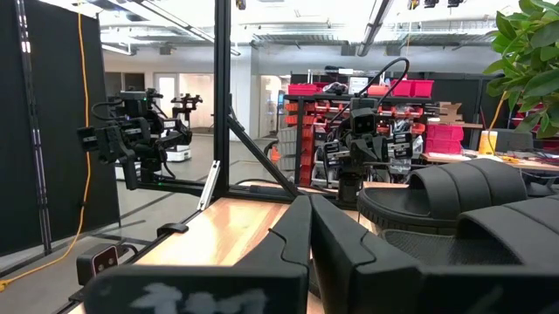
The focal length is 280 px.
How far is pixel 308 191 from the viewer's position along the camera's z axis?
0.795 m

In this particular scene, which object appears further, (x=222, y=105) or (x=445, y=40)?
(x=445, y=40)

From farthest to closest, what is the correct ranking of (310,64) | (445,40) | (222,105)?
1. (310,64)
2. (445,40)
3. (222,105)

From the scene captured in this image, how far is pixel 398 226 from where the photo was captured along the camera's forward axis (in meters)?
0.258

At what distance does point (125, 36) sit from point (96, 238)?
374.1 cm

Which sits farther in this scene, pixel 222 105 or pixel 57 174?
pixel 57 174

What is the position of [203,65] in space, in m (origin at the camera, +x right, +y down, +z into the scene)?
(-1.303, -1.548, 4.720)

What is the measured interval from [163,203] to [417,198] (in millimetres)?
2949

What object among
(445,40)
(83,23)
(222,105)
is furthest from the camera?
(445,40)

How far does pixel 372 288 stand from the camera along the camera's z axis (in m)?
0.050

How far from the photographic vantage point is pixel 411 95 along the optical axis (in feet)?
6.655

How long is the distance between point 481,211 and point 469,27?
182.28 inches

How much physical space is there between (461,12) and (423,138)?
2.495 metres

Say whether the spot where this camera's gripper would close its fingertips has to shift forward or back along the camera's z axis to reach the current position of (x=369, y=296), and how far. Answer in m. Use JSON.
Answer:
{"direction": "back", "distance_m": 0.058}

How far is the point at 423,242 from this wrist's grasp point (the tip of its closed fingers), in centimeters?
15.7

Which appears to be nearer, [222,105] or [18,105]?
[222,105]

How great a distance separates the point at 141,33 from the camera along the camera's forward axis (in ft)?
14.931

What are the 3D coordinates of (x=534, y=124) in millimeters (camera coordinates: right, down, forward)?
(315, -42, 348)

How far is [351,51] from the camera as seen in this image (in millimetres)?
4639

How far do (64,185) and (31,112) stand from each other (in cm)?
50.3

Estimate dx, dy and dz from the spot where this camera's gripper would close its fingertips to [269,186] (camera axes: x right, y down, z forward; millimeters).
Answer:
(-45, 66, 744)

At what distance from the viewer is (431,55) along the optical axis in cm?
409.1

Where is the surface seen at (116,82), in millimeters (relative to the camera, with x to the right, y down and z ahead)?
(-2886, -1332, 4925)

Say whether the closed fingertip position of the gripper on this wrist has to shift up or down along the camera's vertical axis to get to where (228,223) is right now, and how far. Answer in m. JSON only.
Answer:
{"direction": "down", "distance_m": 0.127}

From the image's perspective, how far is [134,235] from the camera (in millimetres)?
2180

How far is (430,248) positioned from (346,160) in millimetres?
440

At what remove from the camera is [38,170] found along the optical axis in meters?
1.787
